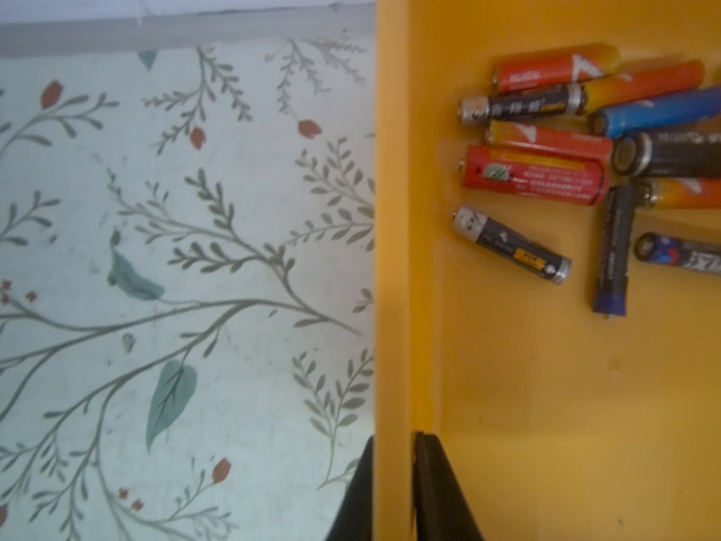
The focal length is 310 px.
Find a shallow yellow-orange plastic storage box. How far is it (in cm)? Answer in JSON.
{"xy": [657, 434], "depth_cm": 11.1}
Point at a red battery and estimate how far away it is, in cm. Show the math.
Location: (501, 170)
Opposite edges: (464, 166), (608, 186)
Span in the image = √((608 - 464)² + (186 - 166)²) = 145 px
Real span ≈ 5.0 cm
Distance from the camera = focal length × real span / span in the image = 310 × 5.0 / 145 = 10.7 cm
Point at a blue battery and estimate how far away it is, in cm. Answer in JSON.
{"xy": [688, 106], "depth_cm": 11.1}
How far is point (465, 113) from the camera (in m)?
0.111
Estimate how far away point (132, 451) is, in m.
0.117
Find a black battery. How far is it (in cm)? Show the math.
Location: (488, 233)
Opposite edges: (453, 215), (568, 274)
Span in the image = √((568 - 453)² + (274 - 215)²) = 129 px
Real span ≈ 4.4 cm
Distance from the camera = focal length × real span / span in the image = 310 × 4.4 / 129 = 10.6 cm
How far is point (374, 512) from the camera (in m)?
0.061
